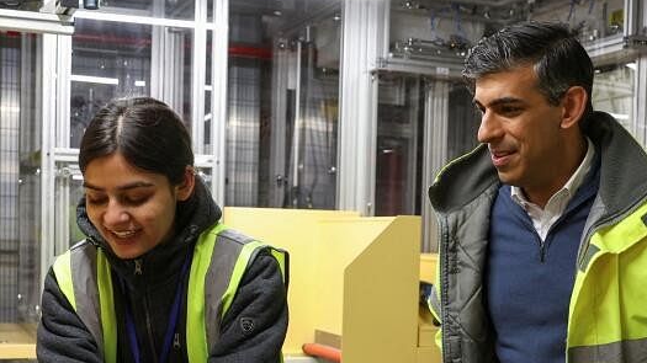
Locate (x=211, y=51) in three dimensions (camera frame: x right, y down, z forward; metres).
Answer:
(-0.61, -0.70, 5.02)

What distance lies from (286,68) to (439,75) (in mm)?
1143

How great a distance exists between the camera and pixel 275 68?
19.8ft

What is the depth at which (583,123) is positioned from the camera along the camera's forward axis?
2.01 meters

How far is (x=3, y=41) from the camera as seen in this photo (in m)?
5.68

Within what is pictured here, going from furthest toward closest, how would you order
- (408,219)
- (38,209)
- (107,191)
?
(38,209) > (408,219) > (107,191)

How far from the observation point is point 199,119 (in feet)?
16.2

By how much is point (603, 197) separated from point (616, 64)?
2832 mm

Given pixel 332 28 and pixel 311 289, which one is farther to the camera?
pixel 332 28

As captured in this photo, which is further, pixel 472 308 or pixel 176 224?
pixel 472 308

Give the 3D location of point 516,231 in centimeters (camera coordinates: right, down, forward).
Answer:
(42, 11, 200)

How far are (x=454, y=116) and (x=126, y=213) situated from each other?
403cm

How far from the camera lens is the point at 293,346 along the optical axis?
377 cm

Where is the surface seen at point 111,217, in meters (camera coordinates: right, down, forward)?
(-0.35, 0.06, 1.51)

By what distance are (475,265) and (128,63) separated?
11.5 ft

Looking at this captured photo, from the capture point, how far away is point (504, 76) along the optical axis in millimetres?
1933

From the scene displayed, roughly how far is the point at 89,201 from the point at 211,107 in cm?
342

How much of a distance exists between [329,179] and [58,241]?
164cm

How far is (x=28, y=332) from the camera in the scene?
15.9 feet

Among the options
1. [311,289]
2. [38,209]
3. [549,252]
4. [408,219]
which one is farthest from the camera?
[38,209]

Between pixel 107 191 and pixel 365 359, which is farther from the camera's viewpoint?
pixel 365 359

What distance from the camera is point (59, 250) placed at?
182 inches

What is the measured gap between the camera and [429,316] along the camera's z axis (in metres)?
3.49
